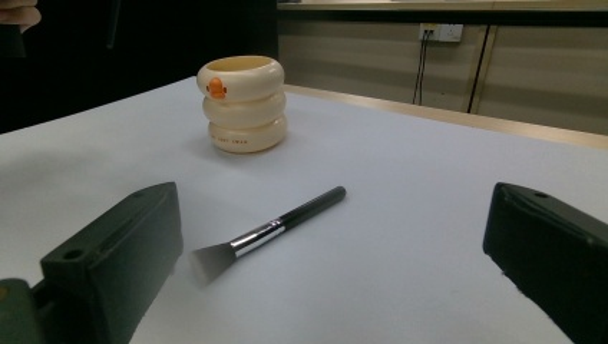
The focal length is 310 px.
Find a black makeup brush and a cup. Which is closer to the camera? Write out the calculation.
Black makeup brush: pixel (211, 260), depth ≈ 22.6 cm
Cup: pixel (240, 80), depth ≈ 33.1 cm
Comparison: 22.6 < 33.1
Answer: black makeup brush
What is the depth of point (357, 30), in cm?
152.0
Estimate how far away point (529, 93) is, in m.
1.268
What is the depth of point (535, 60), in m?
1.210
